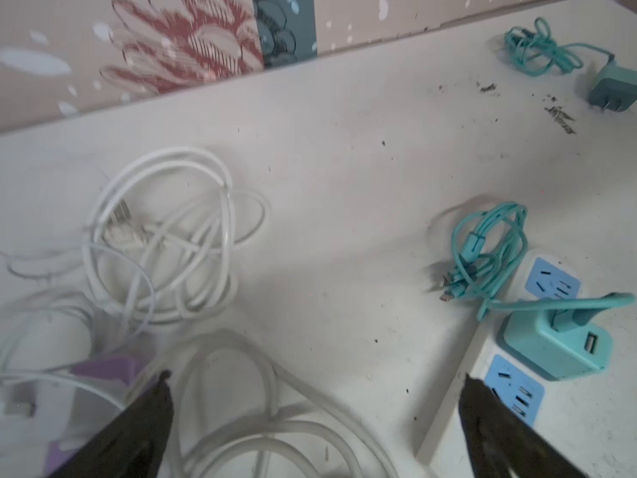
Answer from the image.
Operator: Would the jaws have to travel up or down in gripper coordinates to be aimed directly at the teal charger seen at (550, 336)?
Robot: down
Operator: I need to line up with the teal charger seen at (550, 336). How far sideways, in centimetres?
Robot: 13.8 centimetres right
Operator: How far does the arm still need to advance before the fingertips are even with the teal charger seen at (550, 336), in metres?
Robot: around 0.061 metres
